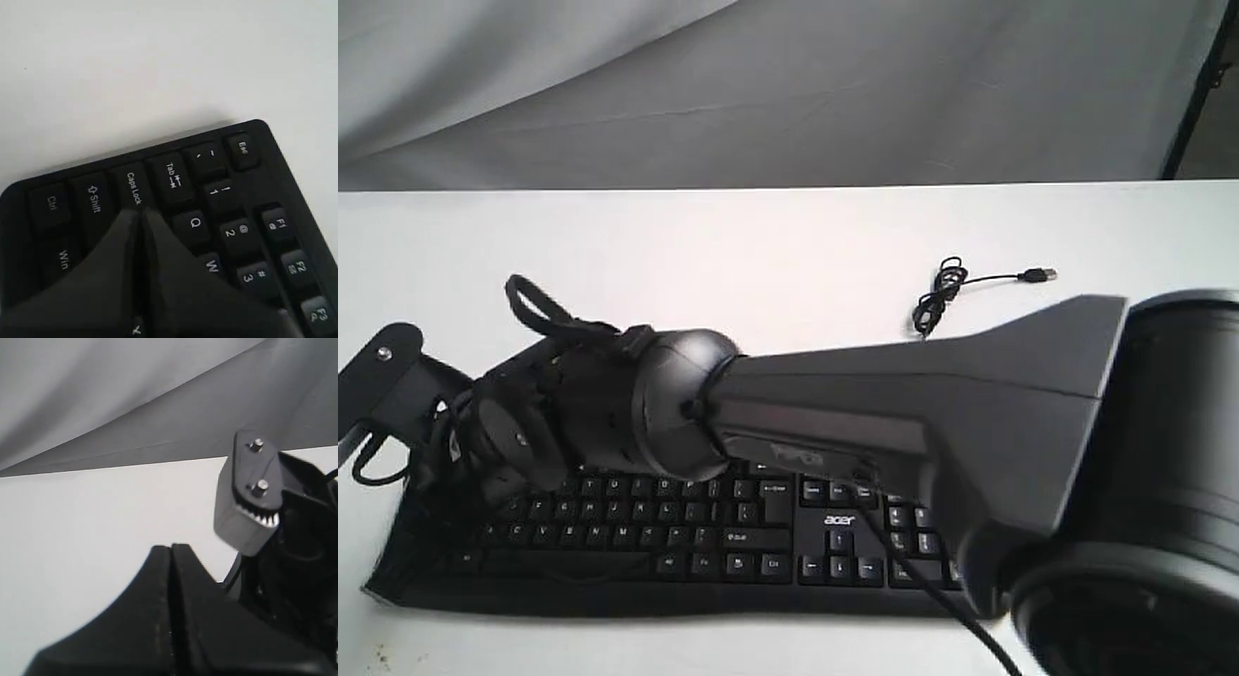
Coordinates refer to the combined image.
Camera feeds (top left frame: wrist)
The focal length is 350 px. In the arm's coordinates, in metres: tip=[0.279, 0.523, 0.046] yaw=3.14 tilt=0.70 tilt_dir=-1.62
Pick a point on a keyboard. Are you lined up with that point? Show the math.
Keyboard: pixel (241, 233)
Where the gripper would land if lowered vertically: (131, 259)
Offset right in the picture ~ 0.047 m
Offset up in the picture ~ 0.011 m
Picture right, in the arm's axes = (cos(yaw), sin(yaw)) = (cos(3.14), sin(3.14)) = (-1.000, 0.002)
Picture up, in the arm's axes = (-sin(yaw), cos(yaw)) = (-0.002, -1.000)
Move = offset right * picture right + offset up * picture up = 0.047 * (-1.000, 0.002) + 0.011 * (-0.002, -1.000) = (-0.047, -0.011) m
New position = tip + move = (0.279, 0.523) + (-0.047, -0.011) = (0.232, 0.512) m
Length of the move = sqrt((-0.047)**2 + (-0.011)**2) = 0.048 m
Lined up (within 0.02 m)? 0.048 >= 0.02, so no
